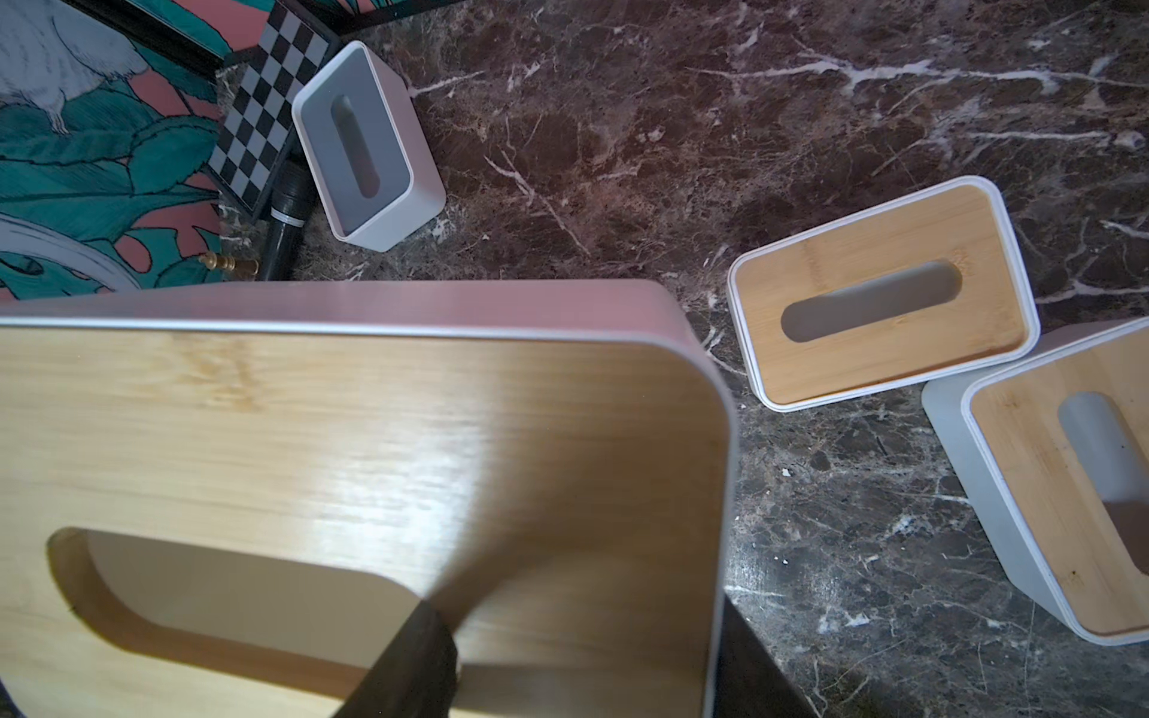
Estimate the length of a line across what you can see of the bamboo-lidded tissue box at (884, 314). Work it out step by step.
Physical size ≈ 12.4 cm
Edge pixels: (857, 213), (903, 384)
Apparent size = √((903 − 857)² + (384 − 213)²) = 177 px
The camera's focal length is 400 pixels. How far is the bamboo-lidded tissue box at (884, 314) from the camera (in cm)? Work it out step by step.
Depth = focal length × physical size / apparent size = 400 × 12.4 / 177 = 28.0 cm
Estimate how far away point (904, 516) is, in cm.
34.9
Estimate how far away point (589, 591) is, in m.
0.07
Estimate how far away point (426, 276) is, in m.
0.50
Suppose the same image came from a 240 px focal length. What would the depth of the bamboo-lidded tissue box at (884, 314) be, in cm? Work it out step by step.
Depth = focal length × physical size / apparent size = 240 × 12.4 / 177 = 16.8 cm
